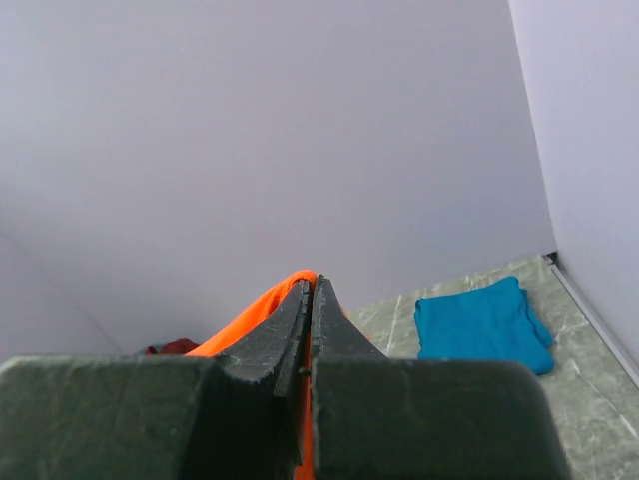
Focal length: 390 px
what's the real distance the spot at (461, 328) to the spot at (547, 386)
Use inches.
Roughly 6.7 in in a straight line.
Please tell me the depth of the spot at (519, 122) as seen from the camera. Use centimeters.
The spot at (519, 122) sits about 73.1 cm away.
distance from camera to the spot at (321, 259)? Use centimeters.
That's 91.9 cm.
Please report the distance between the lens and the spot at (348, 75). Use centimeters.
71.0 cm, roughly.
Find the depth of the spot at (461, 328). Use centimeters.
Close to 74.7 cm.
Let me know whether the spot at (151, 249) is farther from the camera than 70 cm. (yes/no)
Yes
